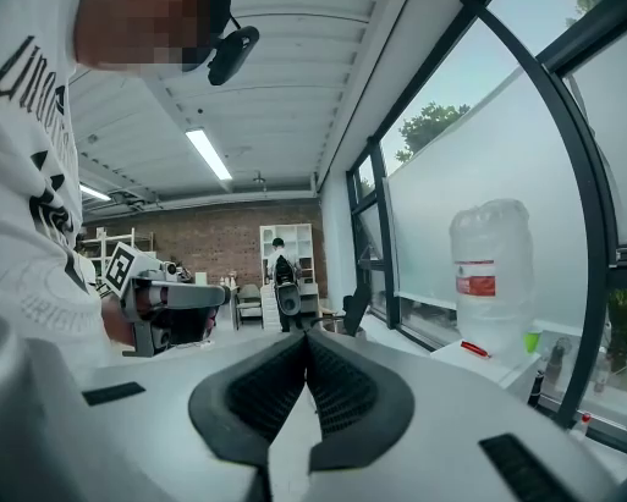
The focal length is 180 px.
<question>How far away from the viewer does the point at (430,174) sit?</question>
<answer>122.2 cm.</answer>
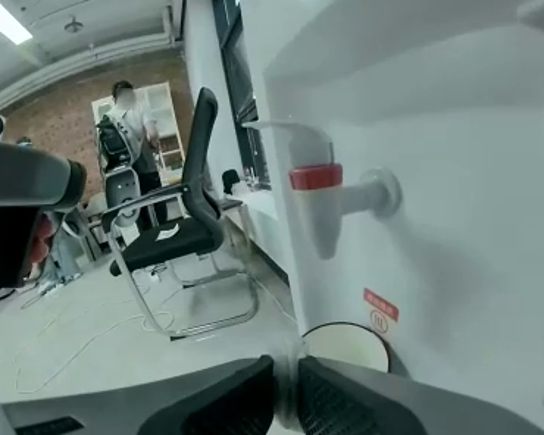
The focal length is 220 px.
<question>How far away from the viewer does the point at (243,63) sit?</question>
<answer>191.3 cm.</answer>
